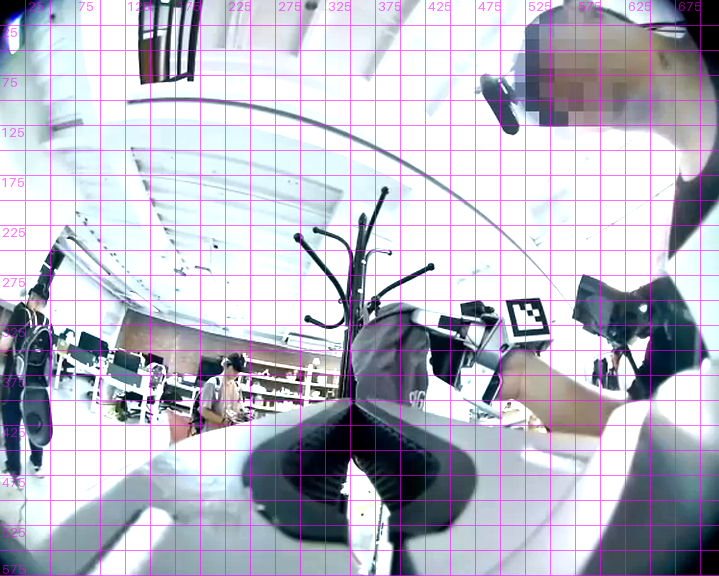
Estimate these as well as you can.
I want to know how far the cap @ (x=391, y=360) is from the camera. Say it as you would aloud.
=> Twenty-five centimetres
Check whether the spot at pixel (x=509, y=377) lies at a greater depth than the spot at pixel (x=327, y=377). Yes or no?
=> No
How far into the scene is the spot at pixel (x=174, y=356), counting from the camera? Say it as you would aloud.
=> Three hundred ten centimetres
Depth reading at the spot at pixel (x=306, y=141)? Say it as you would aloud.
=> Eighty-eight centimetres
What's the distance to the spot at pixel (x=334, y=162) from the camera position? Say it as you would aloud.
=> Ninety-nine centimetres
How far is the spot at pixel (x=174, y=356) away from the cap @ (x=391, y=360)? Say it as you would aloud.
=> Five hundred thirty-four centimetres
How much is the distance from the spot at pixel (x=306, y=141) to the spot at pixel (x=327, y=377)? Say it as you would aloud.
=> Four hundred thirty-six centimetres
